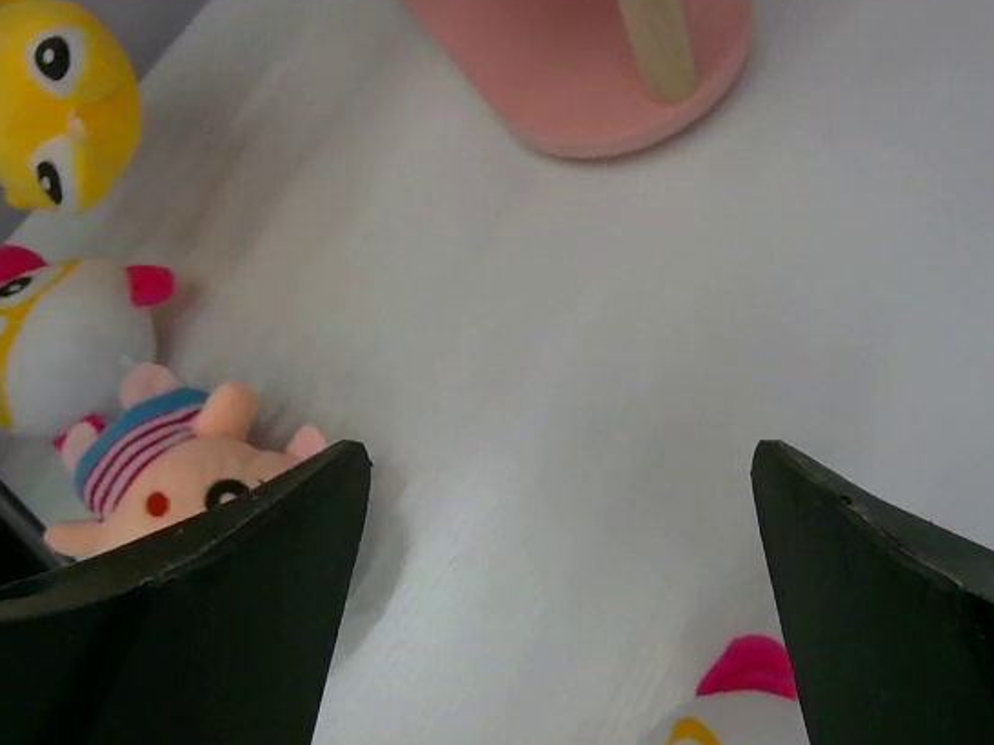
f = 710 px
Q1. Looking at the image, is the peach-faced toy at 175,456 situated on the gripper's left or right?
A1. left

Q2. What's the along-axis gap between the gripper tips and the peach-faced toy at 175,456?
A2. 10.6cm

